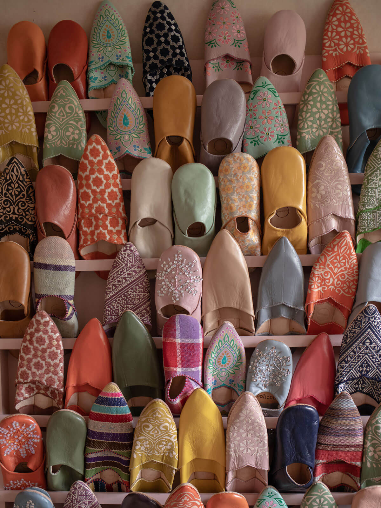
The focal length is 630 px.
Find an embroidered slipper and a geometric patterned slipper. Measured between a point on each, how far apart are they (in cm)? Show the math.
Embroidered slipper: pixel (328, 195), depth ≈ 130.5 cm
Geometric patterned slipper: pixel (109, 442), depth ≈ 124.4 cm
Difference in the image plane ≈ 66.4 cm
Depth difference = 130.5 - 124.4 = 6.1 cm
Total distance = sqrt(difference in the image plane^2 + depth difference^2) = sqrt(66.4^2 + 6.1^2) = 66.7 cm
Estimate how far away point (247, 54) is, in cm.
139.4
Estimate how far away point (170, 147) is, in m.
1.372
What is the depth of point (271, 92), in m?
1.354
